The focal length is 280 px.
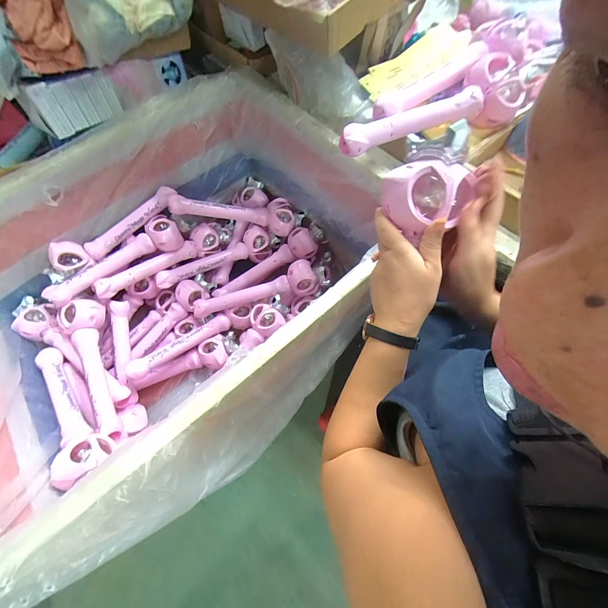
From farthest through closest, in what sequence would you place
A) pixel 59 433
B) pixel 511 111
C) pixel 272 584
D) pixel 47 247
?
pixel 272 584 > pixel 47 247 > pixel 59 433 > pixel 511 111

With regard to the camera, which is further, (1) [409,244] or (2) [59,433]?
(2) [59,433]

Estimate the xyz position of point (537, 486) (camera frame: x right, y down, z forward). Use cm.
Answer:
(9.6, 7.5, 11.5)

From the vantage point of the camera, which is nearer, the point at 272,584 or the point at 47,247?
the point at 47,247

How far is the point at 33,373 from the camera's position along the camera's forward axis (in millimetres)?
623

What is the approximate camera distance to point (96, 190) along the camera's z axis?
0.637m

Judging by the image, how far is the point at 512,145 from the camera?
539 millimetres

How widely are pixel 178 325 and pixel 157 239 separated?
0.231 meters

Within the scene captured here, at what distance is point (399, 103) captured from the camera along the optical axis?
1.694ft

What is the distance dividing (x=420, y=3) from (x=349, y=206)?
44.5 cm

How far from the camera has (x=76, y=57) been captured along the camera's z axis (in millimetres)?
503

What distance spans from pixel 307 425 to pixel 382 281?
898 millimetres

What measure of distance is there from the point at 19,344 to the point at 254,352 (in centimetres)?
65.5

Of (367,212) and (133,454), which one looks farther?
(367,212)

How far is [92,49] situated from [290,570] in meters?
1.326

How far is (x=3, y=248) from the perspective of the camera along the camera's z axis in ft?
1.969

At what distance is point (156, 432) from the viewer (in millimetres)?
364

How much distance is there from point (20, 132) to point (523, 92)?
1009mm

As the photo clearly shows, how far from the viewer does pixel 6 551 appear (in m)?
0.297

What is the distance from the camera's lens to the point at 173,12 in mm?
515

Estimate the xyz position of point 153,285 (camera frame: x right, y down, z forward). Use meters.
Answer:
(-0.406, -0.050, 0.751)

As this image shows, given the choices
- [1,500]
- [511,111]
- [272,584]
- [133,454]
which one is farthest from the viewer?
[272,584]

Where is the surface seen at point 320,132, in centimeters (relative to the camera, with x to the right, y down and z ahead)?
(3.5, -35.4, 57.5)
